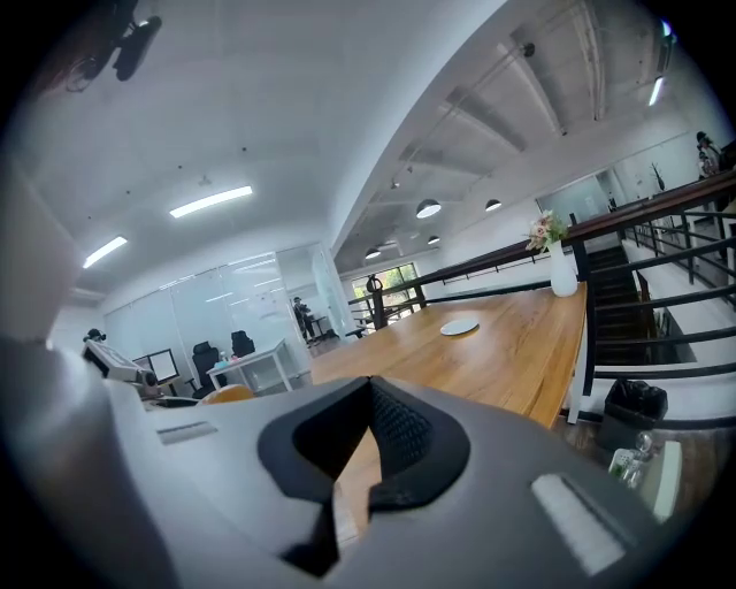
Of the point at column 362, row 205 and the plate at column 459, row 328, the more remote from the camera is the point at column 362, row 205.
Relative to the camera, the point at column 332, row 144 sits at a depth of 2.09 m.
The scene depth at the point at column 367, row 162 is 1.60 m.
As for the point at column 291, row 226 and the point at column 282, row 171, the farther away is the point at column 291, row 226.
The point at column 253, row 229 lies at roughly 2.99 m from the camera.
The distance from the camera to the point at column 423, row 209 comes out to 3.14 m.
